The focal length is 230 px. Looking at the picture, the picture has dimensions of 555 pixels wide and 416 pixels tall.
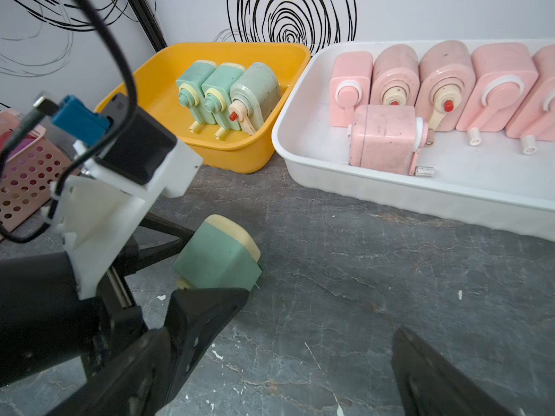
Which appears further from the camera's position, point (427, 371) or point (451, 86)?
point (451, 86)

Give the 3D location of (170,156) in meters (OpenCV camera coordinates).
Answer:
(-0.059, -0.027, 0.128)

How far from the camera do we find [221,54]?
1.560 ft

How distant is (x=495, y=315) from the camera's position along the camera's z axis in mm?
209

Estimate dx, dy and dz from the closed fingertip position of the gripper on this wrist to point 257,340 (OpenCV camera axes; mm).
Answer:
(-22, 75, 142)

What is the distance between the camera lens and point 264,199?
1.084 feet

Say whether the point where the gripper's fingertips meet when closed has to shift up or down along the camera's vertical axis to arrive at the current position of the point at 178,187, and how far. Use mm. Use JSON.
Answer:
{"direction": "up", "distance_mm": 62}

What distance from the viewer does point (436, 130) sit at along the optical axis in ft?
1.049

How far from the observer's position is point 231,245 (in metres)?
0.210

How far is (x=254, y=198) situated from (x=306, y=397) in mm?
221

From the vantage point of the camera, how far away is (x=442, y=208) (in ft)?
0.782

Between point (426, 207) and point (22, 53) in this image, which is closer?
point (426, 207)

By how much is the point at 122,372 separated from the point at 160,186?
0.280 ft

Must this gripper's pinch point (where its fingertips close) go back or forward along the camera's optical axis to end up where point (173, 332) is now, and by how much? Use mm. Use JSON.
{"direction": "forward", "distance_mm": 35}

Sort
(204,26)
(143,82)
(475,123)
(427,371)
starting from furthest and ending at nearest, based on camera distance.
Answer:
(204,26) → (143,82) → (475,123) → (427,371)

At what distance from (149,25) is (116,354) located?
844 mm

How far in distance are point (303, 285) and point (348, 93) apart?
9.36 inches

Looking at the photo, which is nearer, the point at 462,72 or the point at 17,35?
the point at 462,72

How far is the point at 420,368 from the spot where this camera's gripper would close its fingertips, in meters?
0.050

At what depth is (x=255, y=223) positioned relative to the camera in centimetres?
31.2

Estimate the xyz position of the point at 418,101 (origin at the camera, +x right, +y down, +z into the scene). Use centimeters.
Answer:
(18.2, -12.8, 29.6)

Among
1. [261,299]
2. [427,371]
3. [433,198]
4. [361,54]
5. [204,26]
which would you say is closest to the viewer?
[427,371]

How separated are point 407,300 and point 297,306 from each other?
11.0 centimetres

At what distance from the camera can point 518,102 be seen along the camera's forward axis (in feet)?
0.868

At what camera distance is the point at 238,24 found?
58.1cm

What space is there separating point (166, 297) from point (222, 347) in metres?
0.094

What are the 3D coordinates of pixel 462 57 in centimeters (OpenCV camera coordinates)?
(21.3, -16.2, 26.5)
